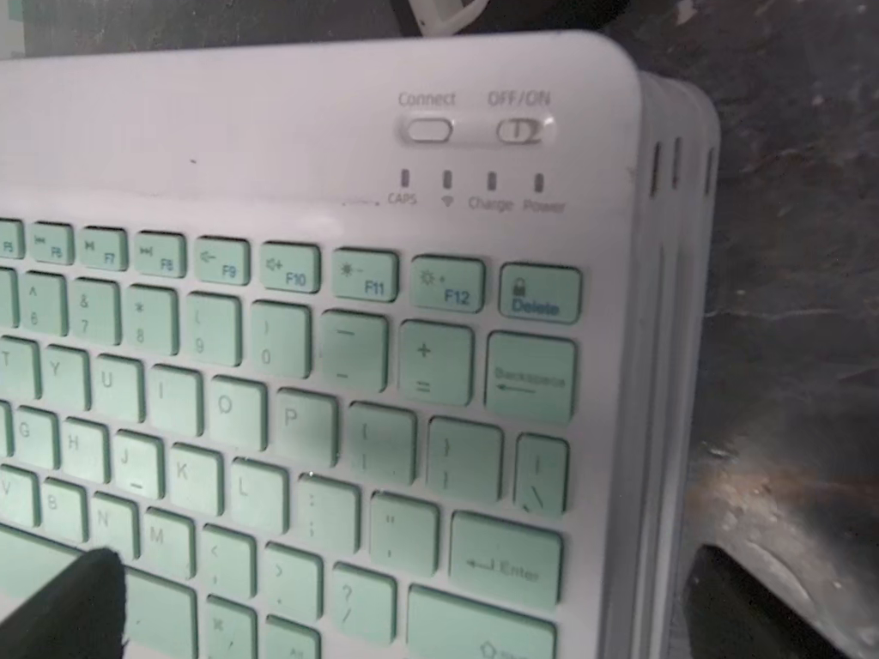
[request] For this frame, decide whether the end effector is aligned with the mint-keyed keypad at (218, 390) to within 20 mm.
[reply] No
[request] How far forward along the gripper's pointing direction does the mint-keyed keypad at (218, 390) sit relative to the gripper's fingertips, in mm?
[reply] 37
